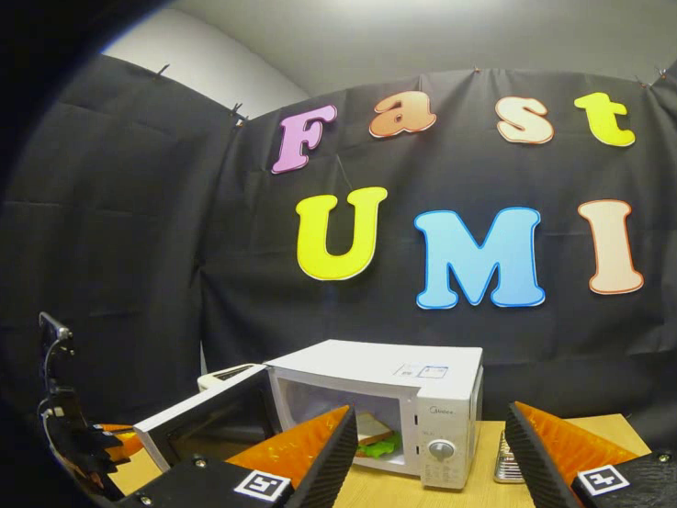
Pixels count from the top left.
**Question:** Along the viewing direction, how far away is the surface at (377, 365)? In centimeters, please.
**Answer:** About 52 cm.

**Question:** How far do you reckon the surface at (447, 282) is from the surface at (595, 87)? In centimeters, please.
**Answer:** Roughly 102 cm.

**Question:** So how far away from us is the surface at (447, 282) in this picture? In centimeters, please.
**Answer:** It's about 74 cm away.

**Question:** What distance is the surface at (386, 293) from the camera at? In centimeters, please.
**Answer:** The depth is 81 cm.

